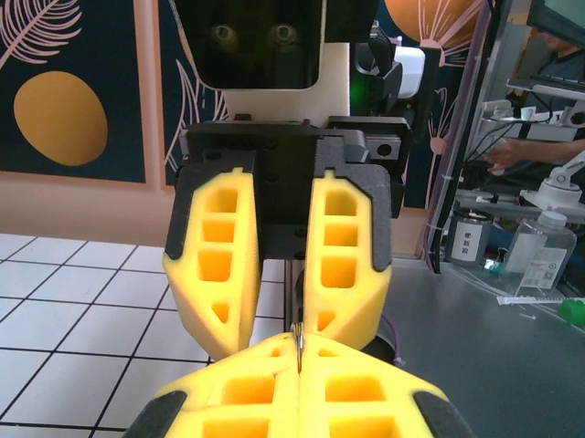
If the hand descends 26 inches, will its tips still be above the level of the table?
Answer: No
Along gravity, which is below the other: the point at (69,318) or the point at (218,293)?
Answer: point at (69,318)
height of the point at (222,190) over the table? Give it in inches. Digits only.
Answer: 13.0
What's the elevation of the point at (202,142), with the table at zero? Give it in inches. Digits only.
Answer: 13.4
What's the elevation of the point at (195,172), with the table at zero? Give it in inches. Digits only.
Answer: 13.2
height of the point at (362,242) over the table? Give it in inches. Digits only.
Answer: 12.8
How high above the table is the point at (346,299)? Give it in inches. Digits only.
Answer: 12.4
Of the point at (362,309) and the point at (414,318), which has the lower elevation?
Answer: point at (414,318)
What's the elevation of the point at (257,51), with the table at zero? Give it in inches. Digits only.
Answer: 14.8
